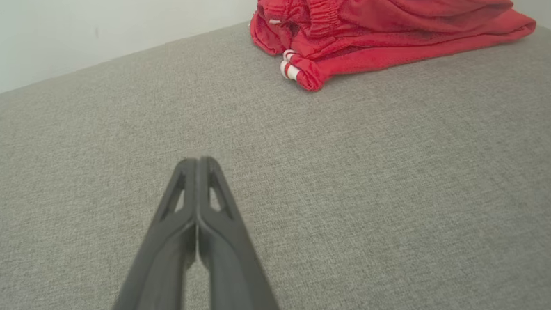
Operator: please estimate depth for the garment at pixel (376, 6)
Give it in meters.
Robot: 0.277 m or so.
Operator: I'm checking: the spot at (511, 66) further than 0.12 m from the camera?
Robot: yes
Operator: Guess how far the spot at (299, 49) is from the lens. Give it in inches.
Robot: About 11.7 in from the camera.
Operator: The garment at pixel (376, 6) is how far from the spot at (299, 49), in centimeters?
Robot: roughly 6.4 cm
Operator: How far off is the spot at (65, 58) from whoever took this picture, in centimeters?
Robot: That's 55.5 cm.
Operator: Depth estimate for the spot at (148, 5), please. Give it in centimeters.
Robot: Looks like 55.1 cm.
